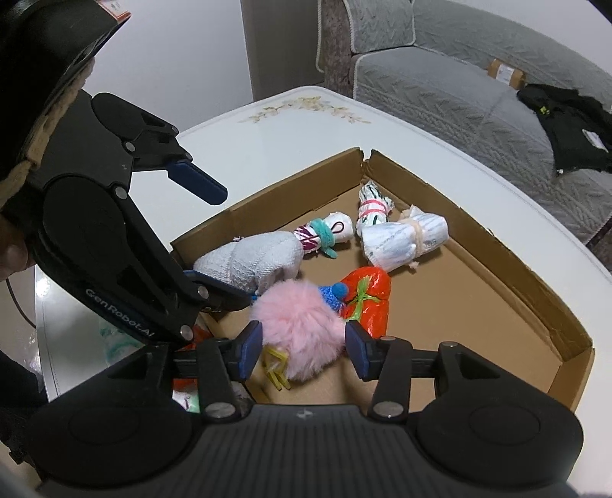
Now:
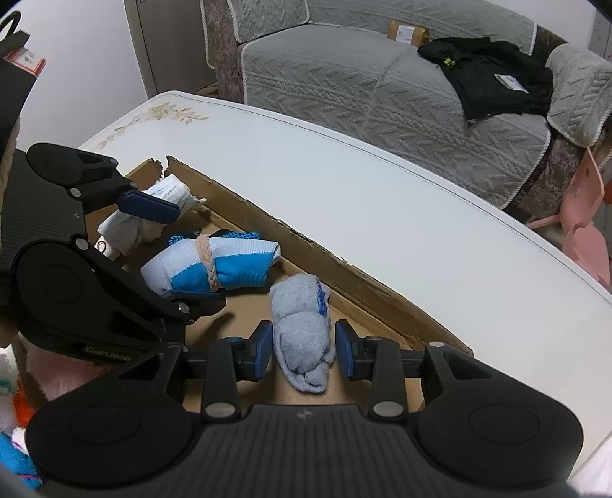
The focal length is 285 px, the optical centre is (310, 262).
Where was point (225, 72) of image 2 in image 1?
[335, 78]
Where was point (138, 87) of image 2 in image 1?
[244, 74]
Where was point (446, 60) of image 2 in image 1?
[542, 108]
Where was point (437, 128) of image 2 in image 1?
[529, 171]
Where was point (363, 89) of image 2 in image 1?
[469, 123]
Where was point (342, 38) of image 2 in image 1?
[450, 68]
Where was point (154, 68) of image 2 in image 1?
[262, 59]
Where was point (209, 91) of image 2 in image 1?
hidden
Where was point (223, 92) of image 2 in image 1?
hidden
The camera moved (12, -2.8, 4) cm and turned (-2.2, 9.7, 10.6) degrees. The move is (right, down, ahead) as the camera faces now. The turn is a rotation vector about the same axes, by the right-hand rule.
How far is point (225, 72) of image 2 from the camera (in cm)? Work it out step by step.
Same point in image 1: (335, 78)
Lens distortion: too large to triangulate
Estimated depth ≈ 82.4 cm
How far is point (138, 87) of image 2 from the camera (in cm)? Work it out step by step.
Same point in image 1: (244, 74)
Lens distortion: too large to triangulate
Estimated depth ≈ 79.4 cm
